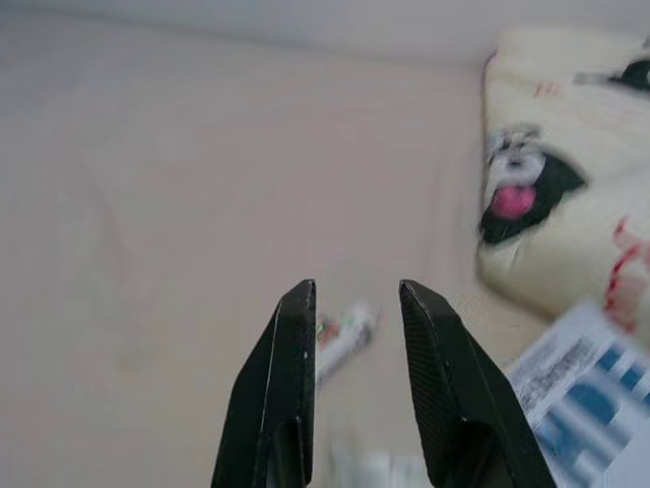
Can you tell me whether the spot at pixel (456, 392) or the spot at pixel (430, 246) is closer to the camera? the spot at pixel (456, 392)
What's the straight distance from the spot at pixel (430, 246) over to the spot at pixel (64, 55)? roughly 84.3 cm
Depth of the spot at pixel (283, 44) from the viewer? roughly 91.0 cm
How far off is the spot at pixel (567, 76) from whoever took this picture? roughly 68.7 cm
